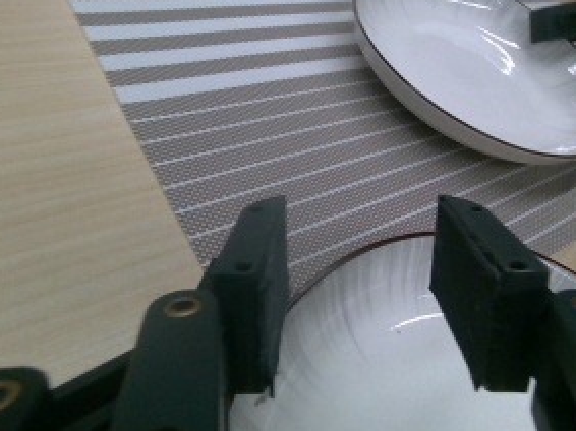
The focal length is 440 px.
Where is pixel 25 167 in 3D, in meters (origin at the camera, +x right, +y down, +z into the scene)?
(-0.099, -0.018, 0.174)

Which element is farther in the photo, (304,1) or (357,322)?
(304,1)

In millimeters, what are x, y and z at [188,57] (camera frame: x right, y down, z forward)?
(-52, -82, 233)

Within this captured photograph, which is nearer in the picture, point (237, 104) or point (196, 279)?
point (196, 279)

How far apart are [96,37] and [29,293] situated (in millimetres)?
137

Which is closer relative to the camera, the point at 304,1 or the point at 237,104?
the point at 237,104

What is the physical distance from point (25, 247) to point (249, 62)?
0.478 feet

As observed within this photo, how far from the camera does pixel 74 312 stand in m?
0.150

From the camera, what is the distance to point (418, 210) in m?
0.213

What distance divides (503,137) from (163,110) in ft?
0.635

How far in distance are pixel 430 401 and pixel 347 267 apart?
0.057 m

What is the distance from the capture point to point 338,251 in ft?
0.618

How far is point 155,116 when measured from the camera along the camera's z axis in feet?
0.671

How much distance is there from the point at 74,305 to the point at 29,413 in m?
0.104

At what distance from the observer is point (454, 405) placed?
0.150 m

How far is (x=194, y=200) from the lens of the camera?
18.5cm

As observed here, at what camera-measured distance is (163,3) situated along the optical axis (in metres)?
0.254

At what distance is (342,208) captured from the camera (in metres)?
0.202

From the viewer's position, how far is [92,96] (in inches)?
7.96

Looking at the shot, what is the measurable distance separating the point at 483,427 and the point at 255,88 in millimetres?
184

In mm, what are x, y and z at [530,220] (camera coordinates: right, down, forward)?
(132, 3, 231)

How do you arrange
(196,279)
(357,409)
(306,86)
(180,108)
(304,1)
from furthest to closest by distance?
1. (304,1)
2. (306,86)
3. (180,108)
4. (196,279)
5. (357,409)

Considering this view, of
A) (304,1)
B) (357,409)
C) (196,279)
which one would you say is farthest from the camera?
(304,1)
